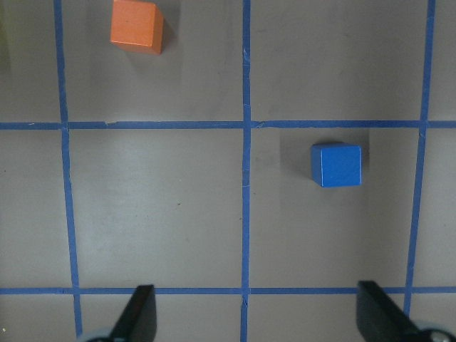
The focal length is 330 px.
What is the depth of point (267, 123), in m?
0.44
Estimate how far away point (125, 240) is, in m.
0.47
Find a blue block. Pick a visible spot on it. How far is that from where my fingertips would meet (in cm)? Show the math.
Where the fingertips would meet: at (254, 292), depth ≈ 16.0 cm
Blue block: at (336, 162), depth ≈ 40.2 cm
Ahead = object depth − fingertip depth = 40.2 − 16.0 = 24.2 cm
Right of the fingertips ≈ 11.7 cm
Down from the fingertips ≈ -6.8 cm
Distance = √(ahead² + right² + down²) = √(24.2² + 11.7² + (-6.8)²) = 27.7 cm
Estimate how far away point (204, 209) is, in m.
0.46
